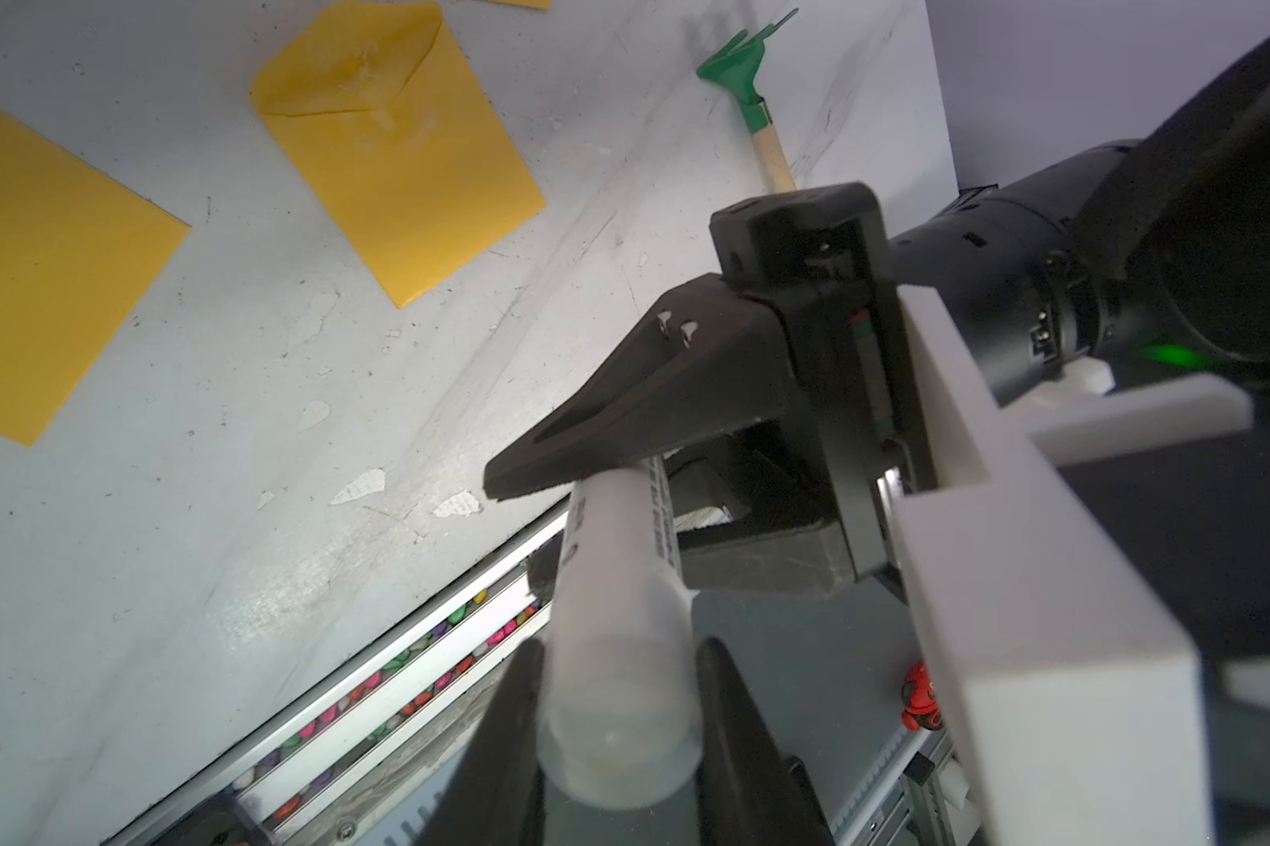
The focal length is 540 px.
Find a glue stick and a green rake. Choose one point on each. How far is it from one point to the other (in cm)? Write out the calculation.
Glue stick: at (618, 557), depth ~ 9.7 cm
Green rake: at (739, 68), depth ~ 41.1 cm
Gap across the image ~ 25.7 cm
Depth gap = 41.1 - 9.7 = 31.4 cm
Straight-line distance = sqrt(gap across the image**2 + depth gap**2) = sqrt(25.7**2 + 31.4**2) = 40.6 cm
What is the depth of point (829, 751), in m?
0.549
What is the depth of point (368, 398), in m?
0.305
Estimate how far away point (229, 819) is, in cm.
28.7
